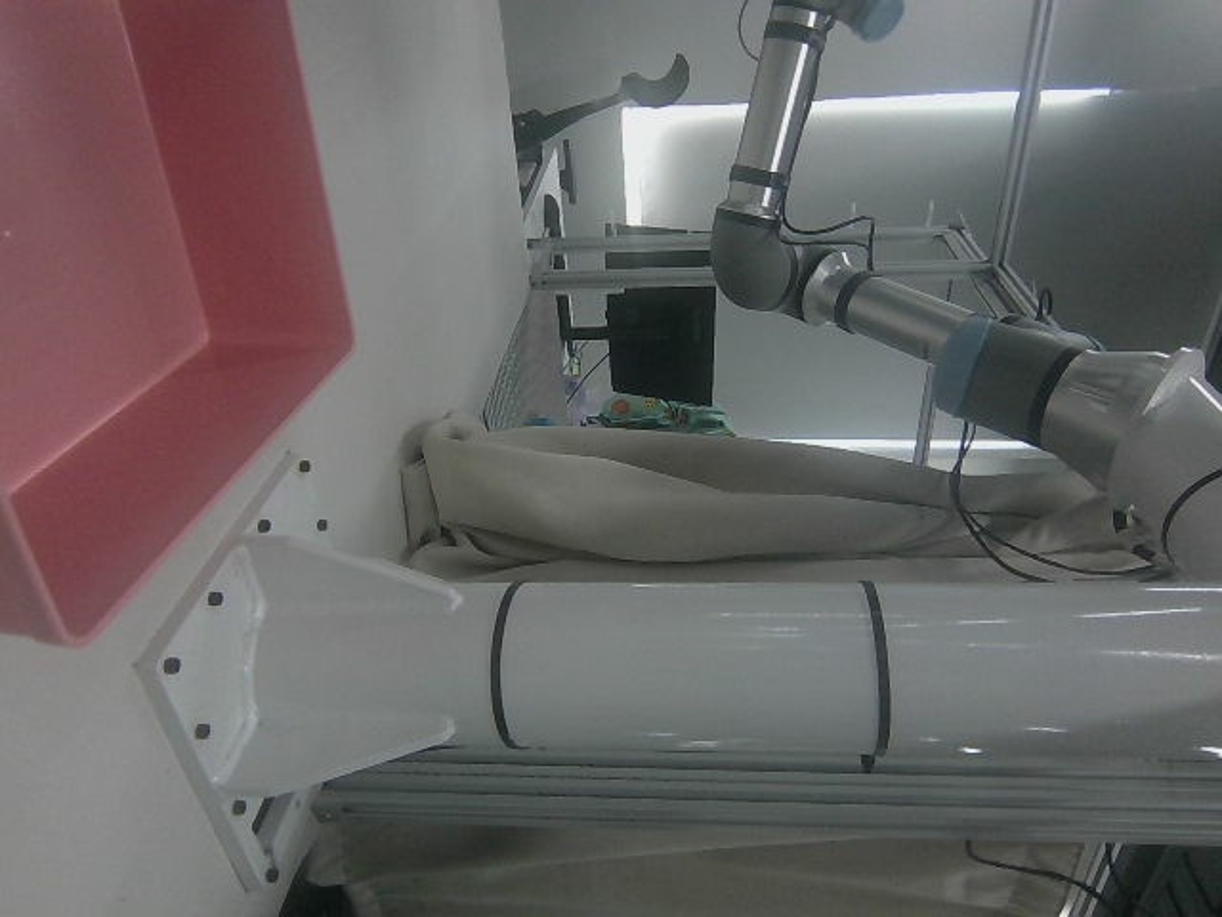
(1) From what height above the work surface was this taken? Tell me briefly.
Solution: The camera is at 13 in.
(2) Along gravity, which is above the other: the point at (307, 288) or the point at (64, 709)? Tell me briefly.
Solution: It's the point at (307, 288).
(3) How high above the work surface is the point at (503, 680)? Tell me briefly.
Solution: Its height is 8 in.
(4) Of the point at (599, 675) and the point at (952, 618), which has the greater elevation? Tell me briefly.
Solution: It's the point at (952, 618).
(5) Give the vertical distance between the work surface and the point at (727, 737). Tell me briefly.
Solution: It's 14 in up.
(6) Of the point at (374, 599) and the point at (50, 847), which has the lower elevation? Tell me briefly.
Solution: It's the point at (50, 847).
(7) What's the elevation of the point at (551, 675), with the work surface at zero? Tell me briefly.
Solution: It's 9 in up.
